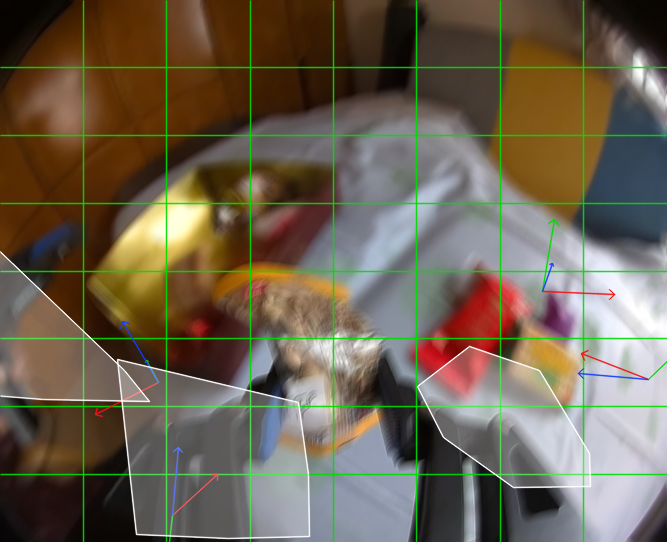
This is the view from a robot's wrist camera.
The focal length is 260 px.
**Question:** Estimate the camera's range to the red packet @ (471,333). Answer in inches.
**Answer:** about 7.3 inches

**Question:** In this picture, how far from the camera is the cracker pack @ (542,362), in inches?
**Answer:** about 6.2 inches

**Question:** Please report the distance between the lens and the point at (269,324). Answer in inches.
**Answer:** about 3.8 inches

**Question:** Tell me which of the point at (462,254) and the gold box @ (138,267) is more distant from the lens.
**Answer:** the gold box @ (138,267)

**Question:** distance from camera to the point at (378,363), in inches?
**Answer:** about 4.1 inches

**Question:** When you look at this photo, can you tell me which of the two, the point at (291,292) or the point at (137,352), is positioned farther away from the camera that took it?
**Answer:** the point at (137,352)

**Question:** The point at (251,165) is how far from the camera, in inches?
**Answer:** about 13.0 inches

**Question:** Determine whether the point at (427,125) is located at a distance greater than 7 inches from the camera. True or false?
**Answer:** true

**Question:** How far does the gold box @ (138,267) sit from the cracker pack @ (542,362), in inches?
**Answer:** about 20.0 inches

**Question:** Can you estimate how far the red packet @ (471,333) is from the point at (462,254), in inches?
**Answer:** about 4.1 inches

